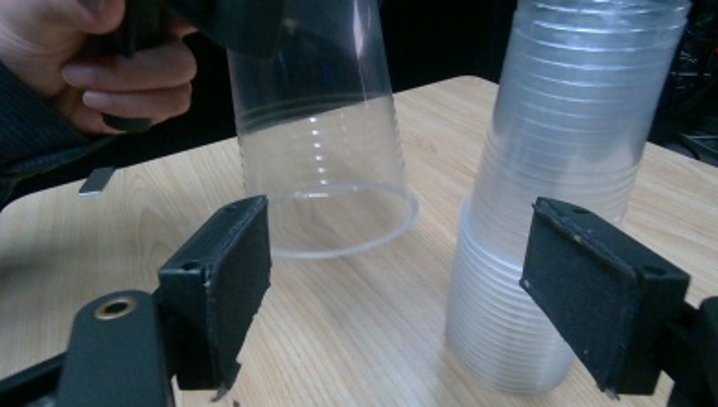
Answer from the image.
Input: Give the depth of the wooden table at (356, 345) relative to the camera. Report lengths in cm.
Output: 23.9 centimetres.
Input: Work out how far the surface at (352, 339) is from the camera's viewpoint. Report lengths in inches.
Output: 9.5 inches.
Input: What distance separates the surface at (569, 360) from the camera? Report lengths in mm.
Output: 199 millimetres.
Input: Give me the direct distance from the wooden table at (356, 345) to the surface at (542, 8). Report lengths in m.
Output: 0.195 metres.
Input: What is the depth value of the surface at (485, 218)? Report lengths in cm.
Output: 16.9 centimetres.
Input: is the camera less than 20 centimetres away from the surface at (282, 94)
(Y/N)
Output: Y.
